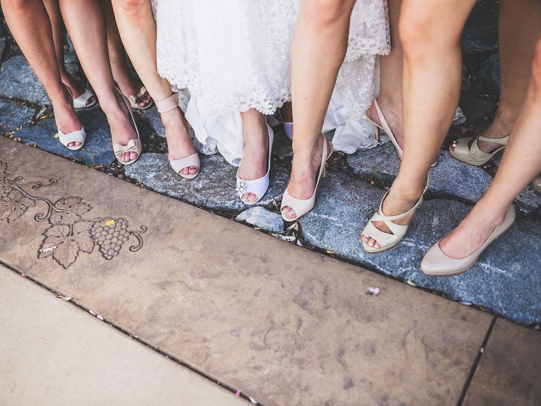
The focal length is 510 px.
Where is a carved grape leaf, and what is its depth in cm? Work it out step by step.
Location: (61, 245)
Endpoints: (47, 228), (73, 262)
Size in pixels = √((73 − 47)² + (262 − 228)²) = 43 px
Actual size ≈ 10.0 cm
Distance from the camera = focal length × actual size ÷ size in pixels = 510 × 10.0 ÷ 43 = 118.6 cm
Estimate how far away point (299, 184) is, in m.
1.160
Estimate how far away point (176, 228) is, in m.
1.178
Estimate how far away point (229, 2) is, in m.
1.040
